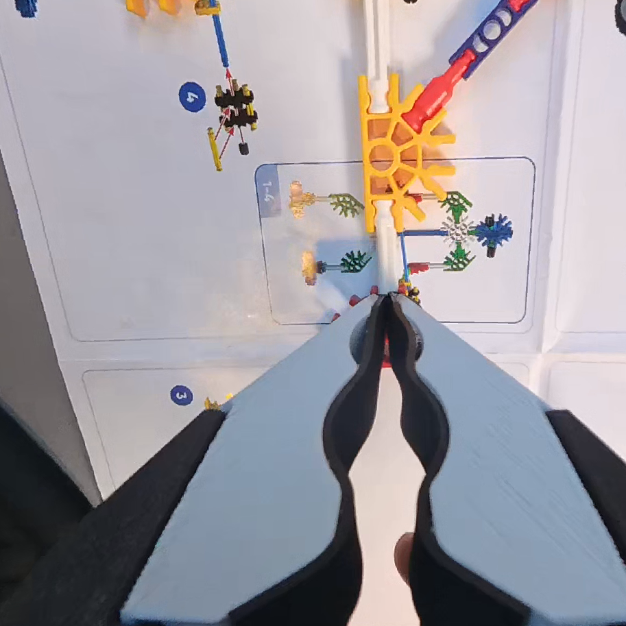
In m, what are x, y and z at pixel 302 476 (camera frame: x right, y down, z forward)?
(-0.001, 0.025, 0.081)

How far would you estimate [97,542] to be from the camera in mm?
75

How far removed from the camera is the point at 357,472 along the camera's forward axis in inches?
6.98

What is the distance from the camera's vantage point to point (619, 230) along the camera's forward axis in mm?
140

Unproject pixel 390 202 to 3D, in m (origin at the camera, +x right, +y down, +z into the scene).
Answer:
(0.022, -0.028, 0.144)

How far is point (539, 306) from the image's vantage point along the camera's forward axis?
150 mm

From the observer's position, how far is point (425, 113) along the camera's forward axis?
0.443ft

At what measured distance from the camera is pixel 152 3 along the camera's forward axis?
0.480 ft

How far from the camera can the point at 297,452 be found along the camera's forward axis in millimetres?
86

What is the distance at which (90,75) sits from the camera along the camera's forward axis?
0.155 meters

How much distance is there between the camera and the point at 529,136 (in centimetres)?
13.8
